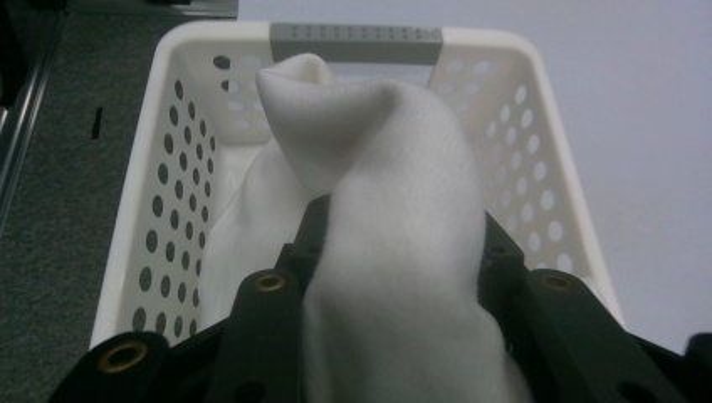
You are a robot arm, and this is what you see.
the cloth at column 395, row 193 depth value = 7.6 centimeters.
viewer distance to the grey handle at column 351, row 37 = 16.6 centimeters.
distance from camera to point column 642, row 205 = 23.6 centimeters.
point column 583, row 19 camera distance = 29.8 centimeters.
the basket at column 160, row 210 vs point column 553, row 84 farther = Point column 553, row 84.
